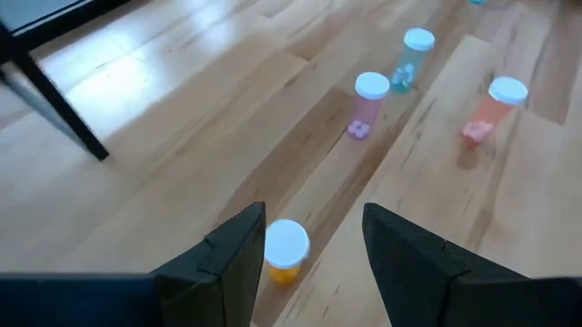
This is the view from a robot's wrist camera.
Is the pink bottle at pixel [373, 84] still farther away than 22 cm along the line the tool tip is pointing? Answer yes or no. no
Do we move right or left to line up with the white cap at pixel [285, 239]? left
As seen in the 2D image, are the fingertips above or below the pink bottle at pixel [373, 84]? below
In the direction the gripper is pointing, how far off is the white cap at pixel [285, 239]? ~4.5 cm
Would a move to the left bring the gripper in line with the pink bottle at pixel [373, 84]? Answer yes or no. no
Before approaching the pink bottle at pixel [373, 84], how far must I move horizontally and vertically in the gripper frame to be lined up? 5.3 cm right; 3.6 cm up
